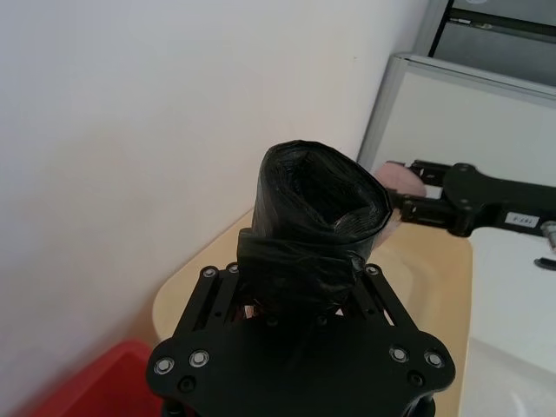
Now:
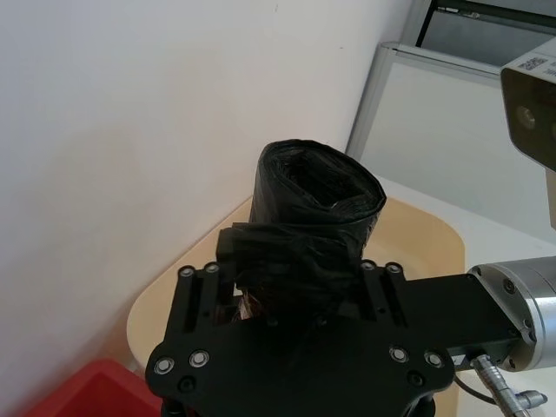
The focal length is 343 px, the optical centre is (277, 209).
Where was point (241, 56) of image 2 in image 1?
[261, 65]
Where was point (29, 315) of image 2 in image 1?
[66, 296]
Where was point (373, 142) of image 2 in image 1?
[386, 149]
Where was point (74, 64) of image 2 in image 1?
[118, 70]
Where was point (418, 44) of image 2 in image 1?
[430, 54]
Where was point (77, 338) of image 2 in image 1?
[105, 322]
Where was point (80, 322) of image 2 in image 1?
[108, 307]
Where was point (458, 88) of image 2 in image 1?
[470, 97]
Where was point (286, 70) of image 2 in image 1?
[302, 78]
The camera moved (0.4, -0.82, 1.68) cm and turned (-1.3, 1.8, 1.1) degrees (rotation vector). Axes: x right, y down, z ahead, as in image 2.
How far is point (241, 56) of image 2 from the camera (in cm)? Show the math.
Match in image 1: (261, 65)
Lens distortion: small
Without the rotation = (261, 65) rotated by (1.3, -1.8, -1.1) degrees = (247, 56)
Parallax in x = 247 − 241 = 6 px, too small to triangulate
Depth by eye ≈ 28.5 cm
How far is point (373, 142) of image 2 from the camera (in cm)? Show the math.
Match in image 1: (386, 149)
Lens distortion: small
Without the rotation = (386, 149) rotated by (1.3, -1.8, -1.1) degrees = (373, 140)
Parallax in y = 140 − 142 = -2 px, too small to triangulate
Depth by eye ≈ 79.6 cm
